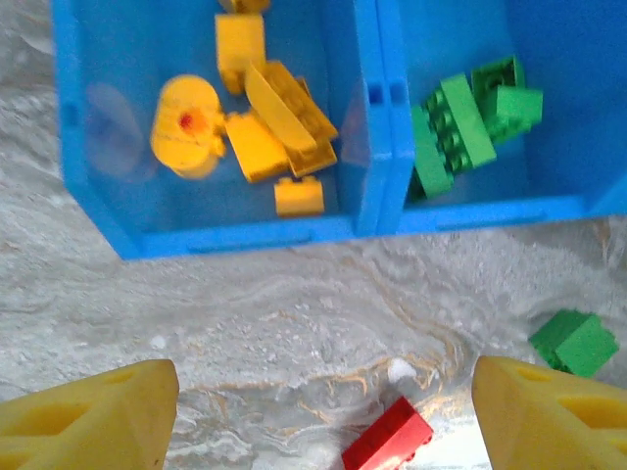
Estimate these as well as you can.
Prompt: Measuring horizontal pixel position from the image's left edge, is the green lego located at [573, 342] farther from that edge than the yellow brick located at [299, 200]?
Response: Yes.

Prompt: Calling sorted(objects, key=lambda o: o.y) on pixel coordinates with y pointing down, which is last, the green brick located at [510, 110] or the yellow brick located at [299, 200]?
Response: The yellow brick.

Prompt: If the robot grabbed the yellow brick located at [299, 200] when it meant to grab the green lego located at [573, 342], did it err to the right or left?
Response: Left.

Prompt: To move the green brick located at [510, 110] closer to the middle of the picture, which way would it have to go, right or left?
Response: Left.

